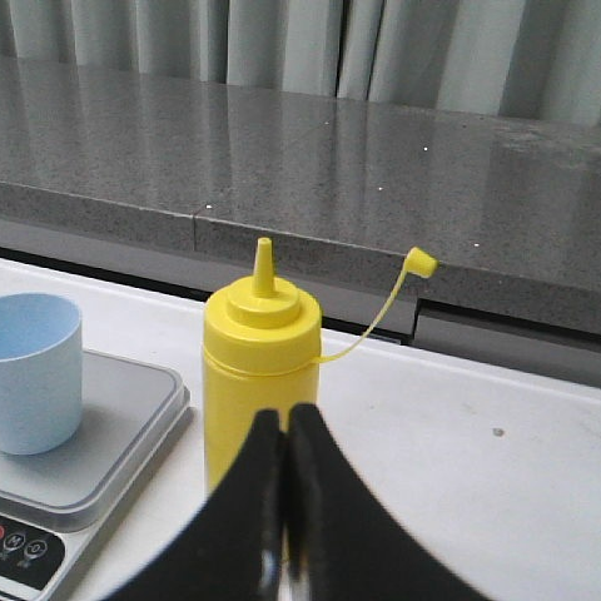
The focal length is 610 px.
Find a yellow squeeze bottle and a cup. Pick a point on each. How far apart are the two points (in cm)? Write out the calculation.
Yellow squeeze bottle: at (262, 322), depth: about 30.1 cm
Cup: at (15, 344), depth: about 39.9 cm
Gap across the image: about 16.3 cm
Depth gap = 39.9 - 30.1 = 9.8 cm
Total distance = sqrt(gap across the image^2 + depth gap^2) = sqrt(16.3^2 + 9.8^2) = 19.0 cm
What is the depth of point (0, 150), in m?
0.740
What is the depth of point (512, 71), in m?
1.037
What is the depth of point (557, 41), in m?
1.026
